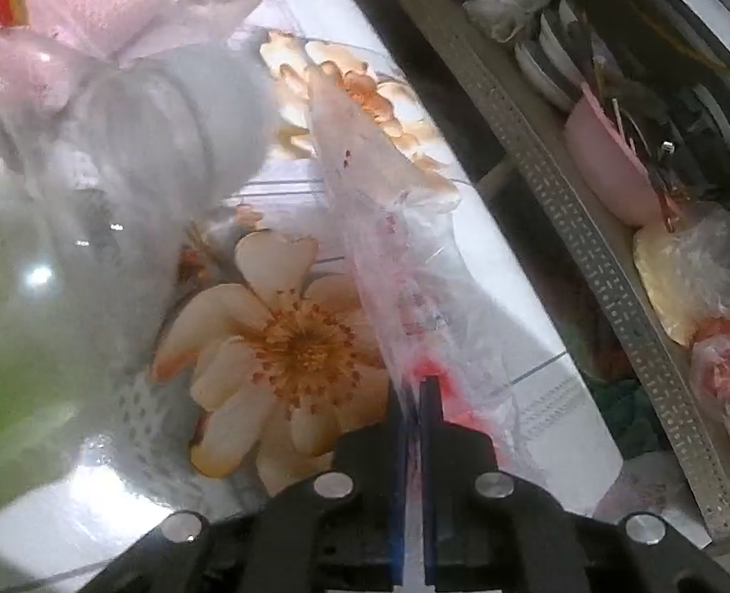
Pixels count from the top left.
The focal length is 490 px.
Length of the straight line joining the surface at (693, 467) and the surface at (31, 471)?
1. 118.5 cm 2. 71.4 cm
2
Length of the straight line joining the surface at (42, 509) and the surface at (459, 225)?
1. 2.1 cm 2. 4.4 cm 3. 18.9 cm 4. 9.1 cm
3
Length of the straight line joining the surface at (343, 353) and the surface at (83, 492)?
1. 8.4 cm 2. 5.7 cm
1
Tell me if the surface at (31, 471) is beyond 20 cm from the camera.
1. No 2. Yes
1
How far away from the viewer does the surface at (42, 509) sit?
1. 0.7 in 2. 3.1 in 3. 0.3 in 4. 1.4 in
2
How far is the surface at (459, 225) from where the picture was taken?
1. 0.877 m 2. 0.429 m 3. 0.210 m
3
